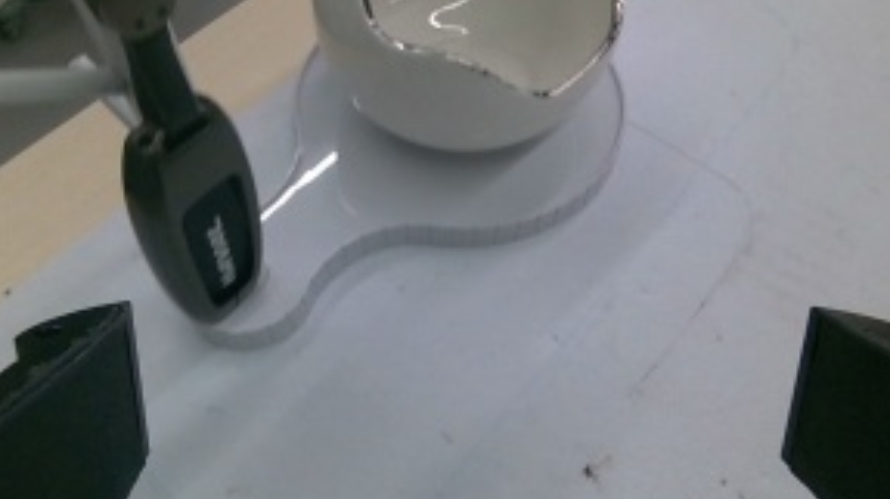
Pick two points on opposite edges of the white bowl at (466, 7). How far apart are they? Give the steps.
Real size ≈ 12.3 cm
Edges: (320, 37), (615, 37)
Size in the image = 615 − 320 = 295 px
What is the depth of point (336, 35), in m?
0.272
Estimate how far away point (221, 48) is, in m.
0.408
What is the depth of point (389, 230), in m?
0.306
